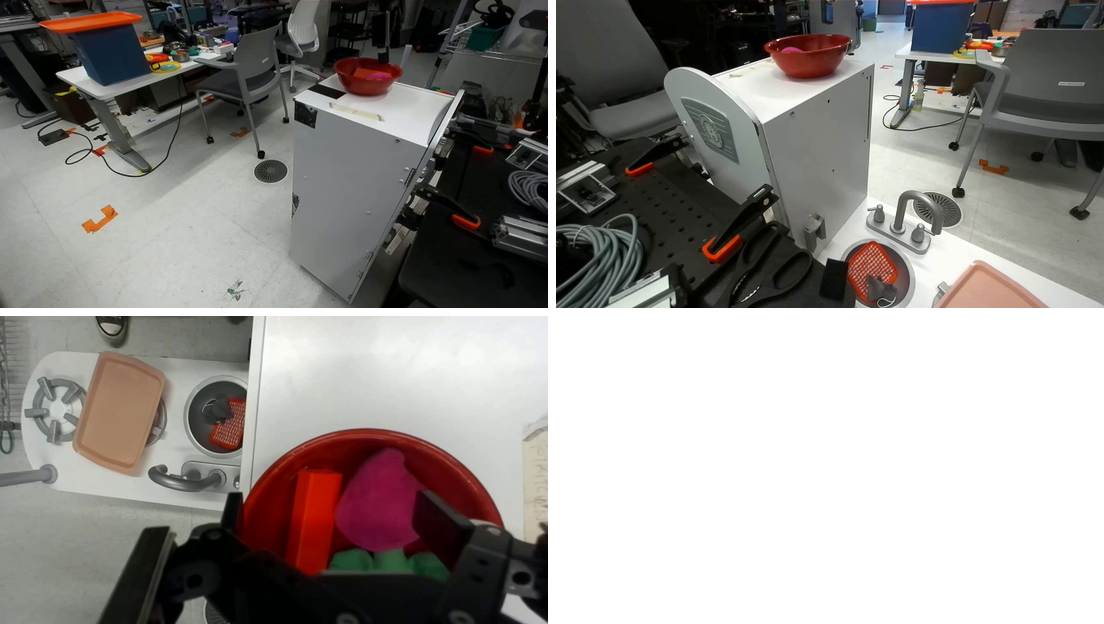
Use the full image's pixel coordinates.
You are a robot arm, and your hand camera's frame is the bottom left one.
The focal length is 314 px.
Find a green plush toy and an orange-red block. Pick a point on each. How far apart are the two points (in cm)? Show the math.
Green plush toy: pixel (391, 561), depth ~ 21.8 cm
Orange-red block: pixel (314, 516), depth ~ 21.5 cm
Offset across the image ~ 6.2 cm
Depth offset = 21.8 - 21.5 = 0.3 cm
Distance = sqrt(offset across the image**2 + depth offset**2) = sqrt(6.2**2 + 0.3**2) = 6.2 cm
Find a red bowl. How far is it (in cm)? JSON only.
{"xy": [372, 433], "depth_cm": 18.9}
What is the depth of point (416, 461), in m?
0.198
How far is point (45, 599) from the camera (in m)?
1.241
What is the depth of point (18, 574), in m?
1.250
